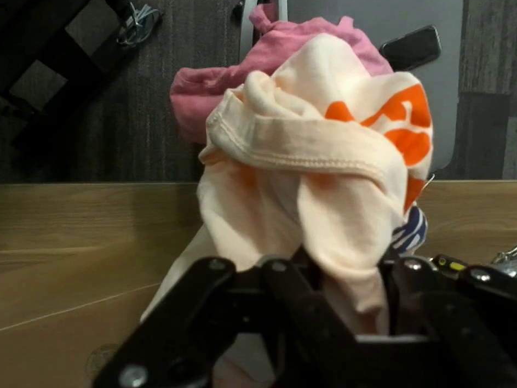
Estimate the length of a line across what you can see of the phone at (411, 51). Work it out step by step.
Actual span ≈ 7.9 cm
Opposite edges: (405, 35), (418, 66)
Apparent span = √((418 − 405)² + (66 − 35)²) = 34 px
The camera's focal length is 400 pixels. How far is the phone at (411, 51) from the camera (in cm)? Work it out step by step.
Depth = focal length × actual span / apparent span = 400 × 7.9 / 34 = 92.9 cm
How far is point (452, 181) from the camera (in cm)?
85.3
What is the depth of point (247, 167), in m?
0.165
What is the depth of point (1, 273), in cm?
65.4
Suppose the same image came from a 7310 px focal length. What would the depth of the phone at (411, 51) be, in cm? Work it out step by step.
Depth = focal length × actual span / apparent span = 7310 × 7.9 / 34 = 1698.5 cm
